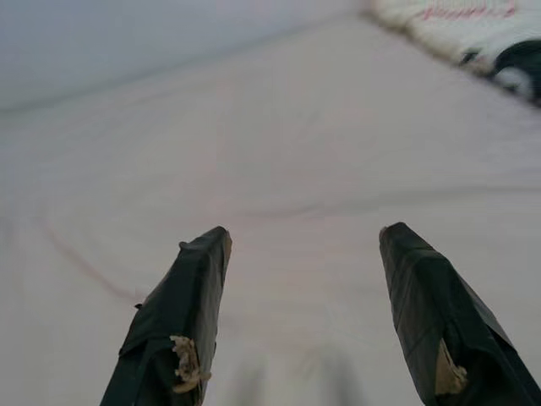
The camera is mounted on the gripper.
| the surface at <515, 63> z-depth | 42.2 centimeters. |
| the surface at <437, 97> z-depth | 46.6 centimeters. |
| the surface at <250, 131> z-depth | 51.2 centimeters. |
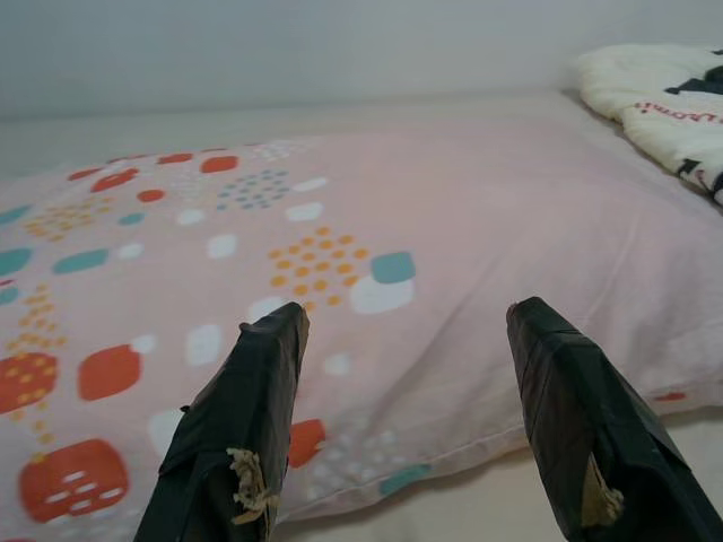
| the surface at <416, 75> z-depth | 88.6 centimeters. |
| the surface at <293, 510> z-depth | 23.7 centimeters. |
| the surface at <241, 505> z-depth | 6.5 centimeters. |
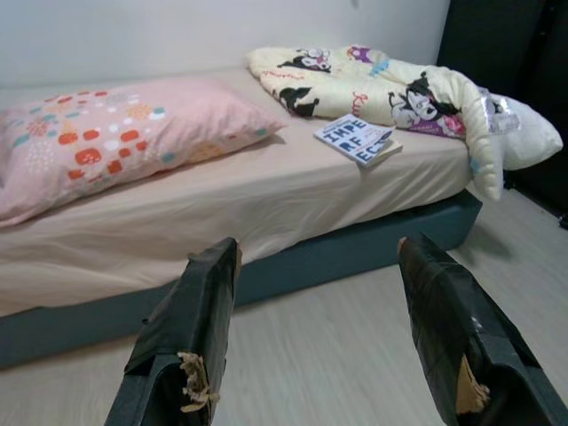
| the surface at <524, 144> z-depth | 94.6 centimeters. |
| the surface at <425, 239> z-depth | 10.1 centimeters. |
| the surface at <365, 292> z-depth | 114.3 centimeters. |
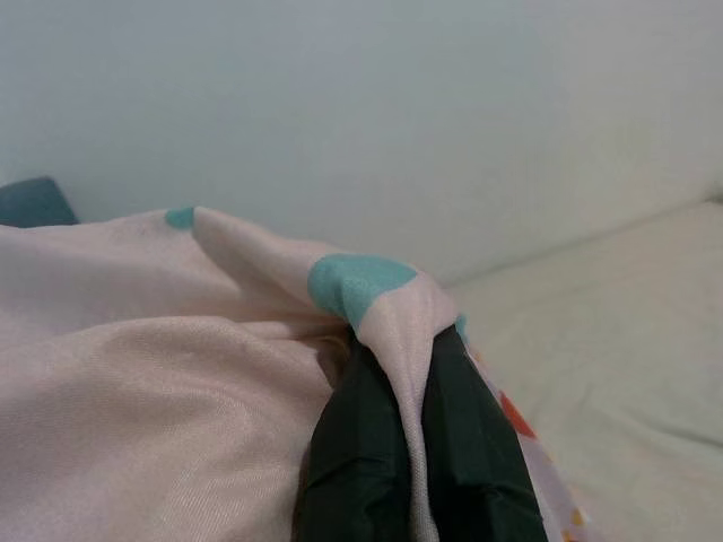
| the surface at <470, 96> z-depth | 86.5 centimeters. |
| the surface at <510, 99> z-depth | 88.6 centimeters. |
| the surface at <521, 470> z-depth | 6.5 centimeters. |
